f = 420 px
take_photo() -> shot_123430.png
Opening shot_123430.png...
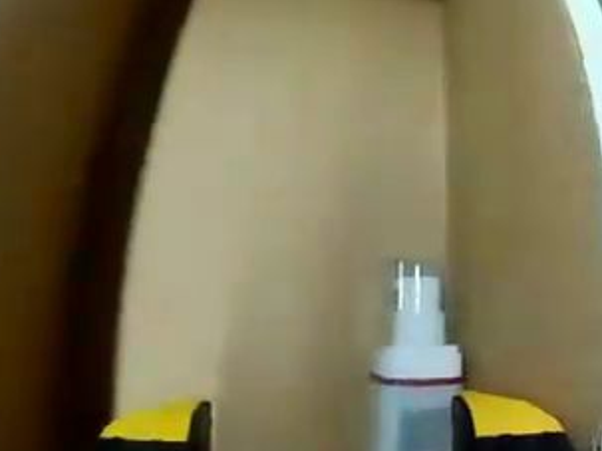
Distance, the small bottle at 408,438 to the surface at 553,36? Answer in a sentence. I get 12.9 centimetres.
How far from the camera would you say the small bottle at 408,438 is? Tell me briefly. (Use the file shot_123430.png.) Depth: 11.6 centimetres.
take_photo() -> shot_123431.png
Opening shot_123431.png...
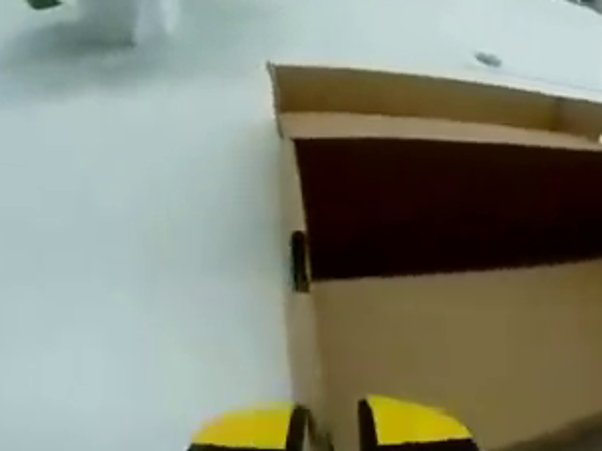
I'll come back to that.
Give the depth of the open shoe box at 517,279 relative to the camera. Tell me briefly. About 25.8 centimetres from the camera.
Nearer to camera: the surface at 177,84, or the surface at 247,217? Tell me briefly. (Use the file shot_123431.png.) The surface at 247,217, it seems.
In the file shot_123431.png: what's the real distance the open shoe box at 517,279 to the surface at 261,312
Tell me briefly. About 17.2 centimetres.
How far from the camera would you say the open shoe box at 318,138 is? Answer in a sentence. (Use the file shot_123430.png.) It's 16.7 centimetres away.
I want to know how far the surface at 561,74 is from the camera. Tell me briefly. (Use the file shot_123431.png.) Around 51.1 centimetres.
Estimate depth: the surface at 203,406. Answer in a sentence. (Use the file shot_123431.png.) That's 19.7 centimetres.
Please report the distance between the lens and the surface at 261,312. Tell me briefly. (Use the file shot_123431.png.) About 23.6 centimetres from the camera.
